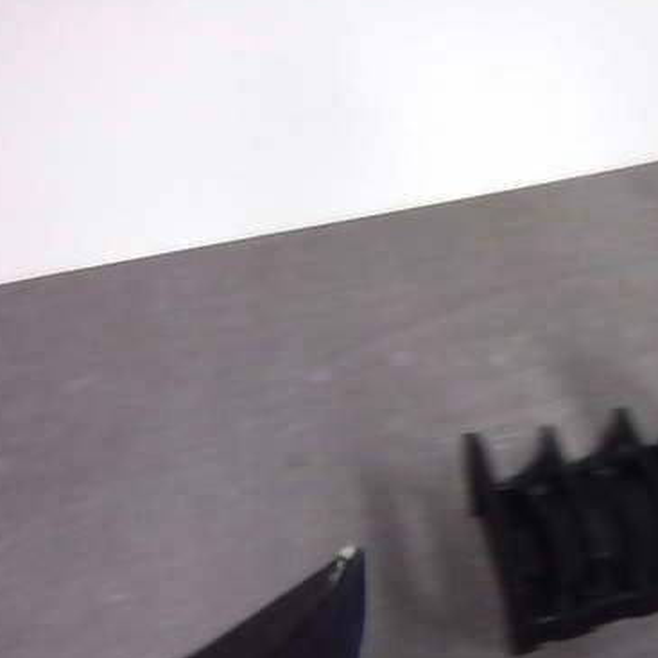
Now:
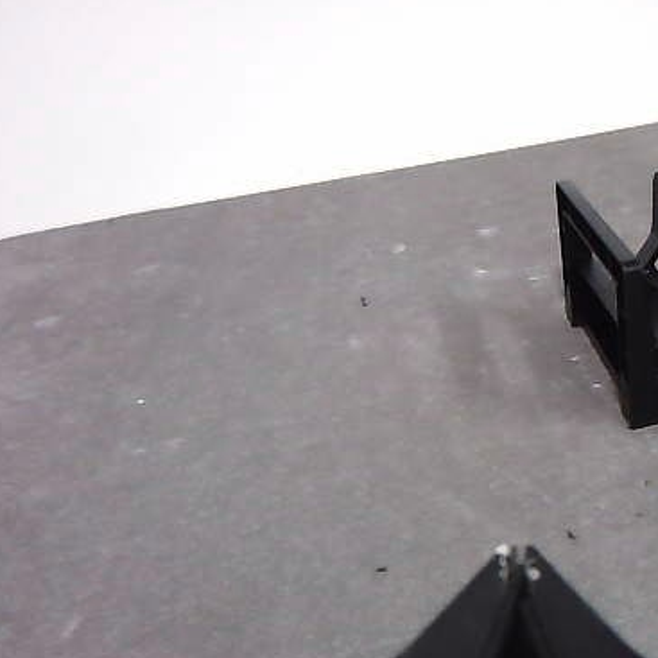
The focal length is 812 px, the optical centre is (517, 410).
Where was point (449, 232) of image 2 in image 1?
[364, 354]
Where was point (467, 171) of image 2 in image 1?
[375, 244]
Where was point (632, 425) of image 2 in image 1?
[515, 651]
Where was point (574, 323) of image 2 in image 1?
[474, 515]
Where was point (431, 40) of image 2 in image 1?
[338, 116]
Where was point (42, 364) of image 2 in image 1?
[14, 531]
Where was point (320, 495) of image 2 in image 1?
out of view
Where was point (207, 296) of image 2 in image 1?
[149, 436]
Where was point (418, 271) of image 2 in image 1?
[340, 417]
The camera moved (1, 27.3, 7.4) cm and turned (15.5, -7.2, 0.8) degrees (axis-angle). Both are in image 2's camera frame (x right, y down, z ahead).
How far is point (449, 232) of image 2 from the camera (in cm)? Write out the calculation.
Same point in image 1: (364, 354)
Lens distortion: small
With the camera's turn undone = (364, 354) rotated by (-15.5, 7.2, -0.8) degrees = (467, 577)
Parallax in y = 577 - 232 = 345 px
Pixels from centre = 577 - 410 = 167 px
Depth = (focal length * move down - pixels from centre * move ahead) / parallax = (812 * 27.3 - 167 * 7.4) / 345 = (22167.6 - 1235.8) / 345 = 20931.8 / 345 = 60.7 cm
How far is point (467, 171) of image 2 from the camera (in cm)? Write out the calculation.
Same point in image 1: (375, 244)
Lens distortion: small
With the camera's turn undone = (375, 244) rotated by (-15.5, 7.2, -0.8) degrees = (480, 468)
Parallax in y = 468 - 171 = 297 px
Pixels from centre = 468 - 410 = 58 px
Depth = (focal length * move down - pixels from centre * move ahead) / parallax = (812 * 27.3 - 58 * 7.4) / 297 = (22167.6 - 429.2) / 297 = 21738.4 / 297 = 73.2 cm
